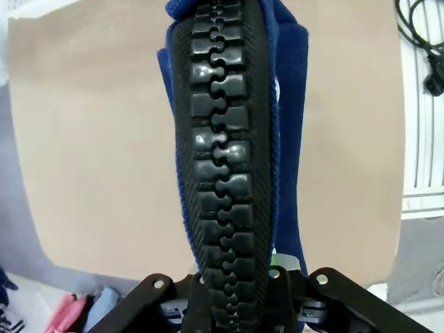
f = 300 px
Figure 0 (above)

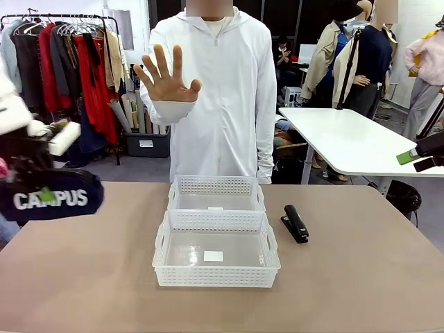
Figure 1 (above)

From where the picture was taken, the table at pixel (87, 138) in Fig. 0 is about 405 mm away.
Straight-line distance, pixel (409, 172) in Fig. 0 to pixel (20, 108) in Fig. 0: 680 mm.
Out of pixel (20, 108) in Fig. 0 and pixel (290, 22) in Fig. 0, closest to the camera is pixel (290, 22) in Fig. 0.
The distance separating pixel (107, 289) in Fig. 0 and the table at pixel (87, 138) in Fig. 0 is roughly 1584 mm.
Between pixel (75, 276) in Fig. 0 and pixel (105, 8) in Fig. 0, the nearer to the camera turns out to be pixel (105, 8) in Fig. 0.
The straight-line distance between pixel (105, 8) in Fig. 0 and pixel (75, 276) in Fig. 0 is 1918 mm.
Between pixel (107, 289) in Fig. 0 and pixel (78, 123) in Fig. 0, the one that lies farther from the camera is pixel (107, 289) in Fig. 0.
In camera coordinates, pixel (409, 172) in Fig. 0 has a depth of 449 mm.
